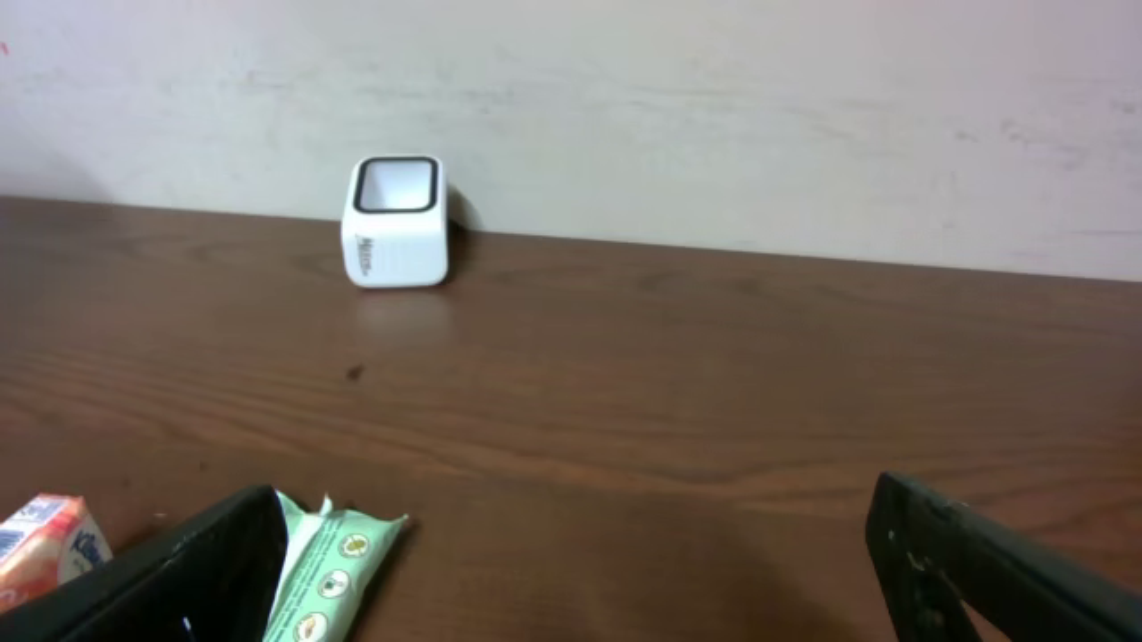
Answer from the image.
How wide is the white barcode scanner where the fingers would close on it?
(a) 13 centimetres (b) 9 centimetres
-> b
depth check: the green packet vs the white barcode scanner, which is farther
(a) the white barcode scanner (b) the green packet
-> a
